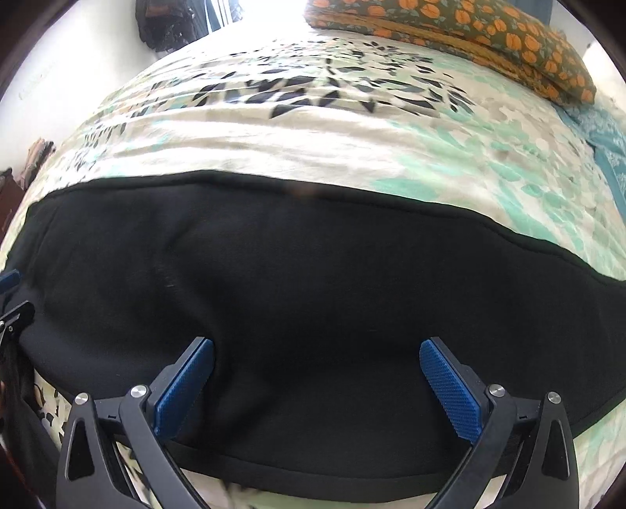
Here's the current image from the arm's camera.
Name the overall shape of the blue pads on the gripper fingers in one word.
Rectangular
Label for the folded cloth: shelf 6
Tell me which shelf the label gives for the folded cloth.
Shelf 6
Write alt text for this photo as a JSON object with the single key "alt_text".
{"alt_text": "Gripper fingers with blue pads over a black cloth spread on a leaf-patterned bed cover"}
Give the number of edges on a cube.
12 edges
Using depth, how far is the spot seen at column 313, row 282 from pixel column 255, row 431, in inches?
3
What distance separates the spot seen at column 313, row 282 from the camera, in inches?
4
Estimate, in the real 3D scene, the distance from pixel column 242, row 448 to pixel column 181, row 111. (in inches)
13
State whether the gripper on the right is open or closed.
Open
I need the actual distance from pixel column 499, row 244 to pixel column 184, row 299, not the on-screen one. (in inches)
7
